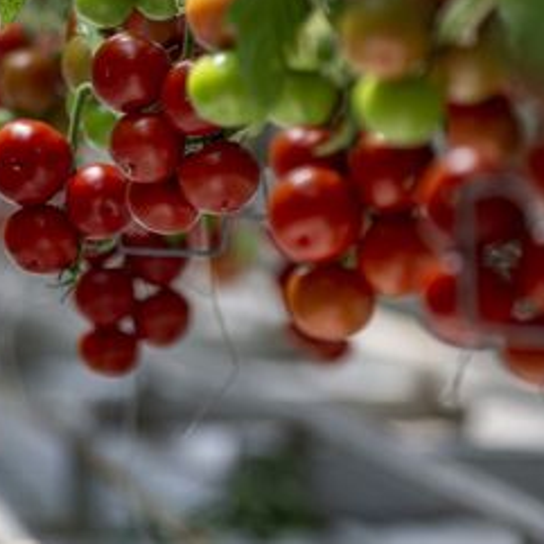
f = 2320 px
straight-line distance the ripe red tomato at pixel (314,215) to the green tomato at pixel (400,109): 3.4 inches
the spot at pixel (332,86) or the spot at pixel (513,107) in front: the spot at pixel (513,107)
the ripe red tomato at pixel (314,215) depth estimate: 31.9 inches
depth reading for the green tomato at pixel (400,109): 28.9 inches
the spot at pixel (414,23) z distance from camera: 27.5 inches
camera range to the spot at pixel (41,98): 43.1 inches
